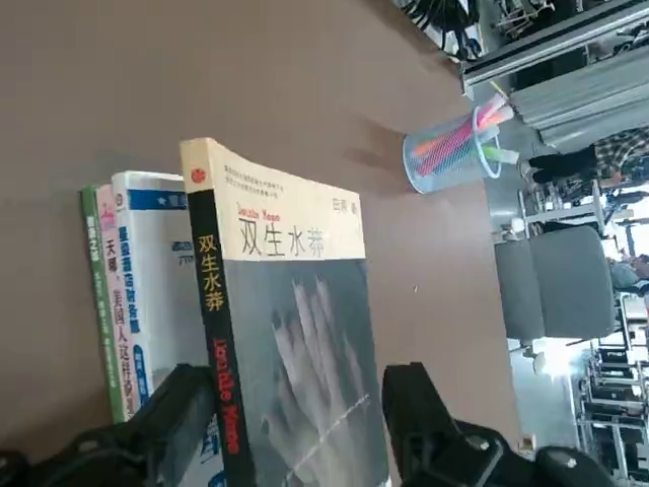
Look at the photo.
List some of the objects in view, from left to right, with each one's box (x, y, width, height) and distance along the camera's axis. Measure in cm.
green book: [81, 186, 44, 237], 19.6 cm
pink book: [96, 184, 43, 236], 18.9 cm
white and blue book: [112, 171, 113, 316], 18.1 cm
blue mesh pen holder: [403, 107, 98, 87], 47.1 cm
gray office chair: [495, 227, 120, 114], 155.7 cm

